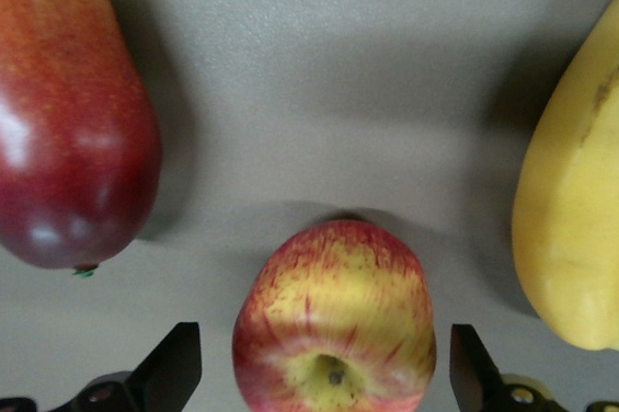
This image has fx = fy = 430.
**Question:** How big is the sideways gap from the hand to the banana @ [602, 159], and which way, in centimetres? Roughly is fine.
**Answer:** Something like 9 cm right.

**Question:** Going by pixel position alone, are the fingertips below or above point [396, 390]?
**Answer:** The fingertips appear above point [396, 390] in the shot.

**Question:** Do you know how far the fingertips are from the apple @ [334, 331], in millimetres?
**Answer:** 45 mm in a straight line.

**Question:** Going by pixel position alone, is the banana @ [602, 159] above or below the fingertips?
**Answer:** The banana @ [602, 159] appears above the fingertips in the image.

